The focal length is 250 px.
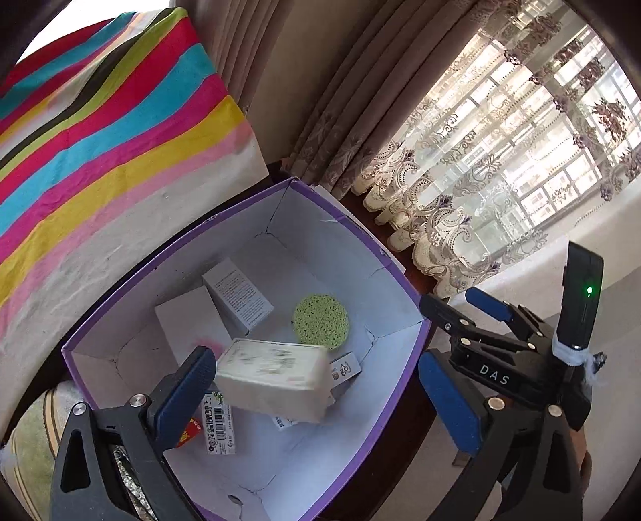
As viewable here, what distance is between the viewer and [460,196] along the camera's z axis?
0.753 m

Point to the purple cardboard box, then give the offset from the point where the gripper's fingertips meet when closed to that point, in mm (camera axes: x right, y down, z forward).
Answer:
(321, 249), offset (6, -72, 195)

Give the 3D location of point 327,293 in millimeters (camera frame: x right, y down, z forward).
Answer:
(16, 24, 357)

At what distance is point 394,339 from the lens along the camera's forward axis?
314 millimetres

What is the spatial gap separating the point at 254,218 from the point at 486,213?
2.797 feet

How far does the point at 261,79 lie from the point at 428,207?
746mm

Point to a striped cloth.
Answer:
(100,140)

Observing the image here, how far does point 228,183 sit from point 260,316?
5.82 inches

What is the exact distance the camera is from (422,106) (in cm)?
66.0

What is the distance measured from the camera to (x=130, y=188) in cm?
18.5

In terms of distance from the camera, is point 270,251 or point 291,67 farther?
point 291,67

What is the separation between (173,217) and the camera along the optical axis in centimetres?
19.4

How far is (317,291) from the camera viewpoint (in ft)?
1.153

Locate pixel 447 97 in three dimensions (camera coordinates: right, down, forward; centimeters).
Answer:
(44.9, -61.3, 58.9)

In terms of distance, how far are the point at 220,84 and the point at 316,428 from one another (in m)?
0.457

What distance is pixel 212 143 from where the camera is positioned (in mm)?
246

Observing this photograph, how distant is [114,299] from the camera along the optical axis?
14.6 centimetres

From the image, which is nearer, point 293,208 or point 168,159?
point 168,159

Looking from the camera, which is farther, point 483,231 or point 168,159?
point 483,231
